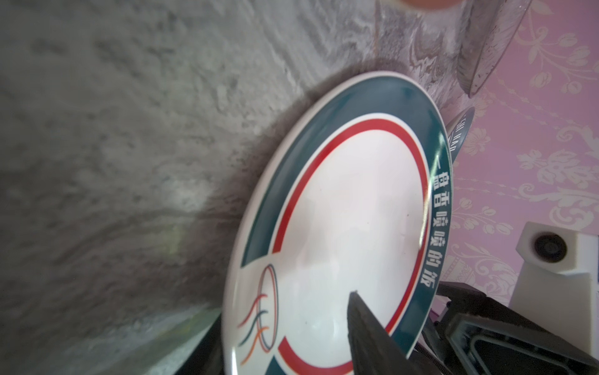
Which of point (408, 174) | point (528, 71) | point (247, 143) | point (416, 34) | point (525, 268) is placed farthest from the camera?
point (528, 71)

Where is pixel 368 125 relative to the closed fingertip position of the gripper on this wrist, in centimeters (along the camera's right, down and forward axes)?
(3.5, -7.7, 0.7)

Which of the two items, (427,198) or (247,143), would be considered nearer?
(247,143)

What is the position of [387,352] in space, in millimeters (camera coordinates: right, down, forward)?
(27, 47, 62)

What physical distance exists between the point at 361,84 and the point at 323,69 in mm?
20

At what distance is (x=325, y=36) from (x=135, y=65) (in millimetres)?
55

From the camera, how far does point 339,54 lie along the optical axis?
7.8 centimetres

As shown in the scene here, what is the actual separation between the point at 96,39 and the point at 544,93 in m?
0.57

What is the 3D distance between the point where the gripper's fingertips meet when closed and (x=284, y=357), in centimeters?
2.5

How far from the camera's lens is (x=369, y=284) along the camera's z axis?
143mm

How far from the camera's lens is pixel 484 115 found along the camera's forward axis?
41.2cm

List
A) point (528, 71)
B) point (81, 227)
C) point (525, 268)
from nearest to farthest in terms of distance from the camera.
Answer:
point (81, 227) < point (525, 268) < point (528, 71)

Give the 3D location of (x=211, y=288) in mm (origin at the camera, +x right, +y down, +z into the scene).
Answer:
(-33, 38, 82)

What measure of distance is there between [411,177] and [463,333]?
0.10 metres

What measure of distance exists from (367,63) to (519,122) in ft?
1.57

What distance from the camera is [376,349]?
0.06m

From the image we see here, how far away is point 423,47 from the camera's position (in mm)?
126

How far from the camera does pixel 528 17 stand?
353mm

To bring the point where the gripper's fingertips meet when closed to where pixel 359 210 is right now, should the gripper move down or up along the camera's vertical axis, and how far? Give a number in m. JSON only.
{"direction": "up", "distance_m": 0.037}

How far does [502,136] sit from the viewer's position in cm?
40.3

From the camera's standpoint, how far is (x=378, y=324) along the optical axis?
0.242 ft

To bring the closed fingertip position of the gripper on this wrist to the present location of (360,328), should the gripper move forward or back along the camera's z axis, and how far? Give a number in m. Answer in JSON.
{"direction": "back", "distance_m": 0.020}

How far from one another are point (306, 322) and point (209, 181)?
8.4 cm

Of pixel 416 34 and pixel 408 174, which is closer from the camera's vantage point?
pixel 416 34

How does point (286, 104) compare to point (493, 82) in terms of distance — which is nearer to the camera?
point (286, 104)

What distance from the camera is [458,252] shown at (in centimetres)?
49.0

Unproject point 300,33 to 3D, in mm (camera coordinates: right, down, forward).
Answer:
(1, -42, 62)
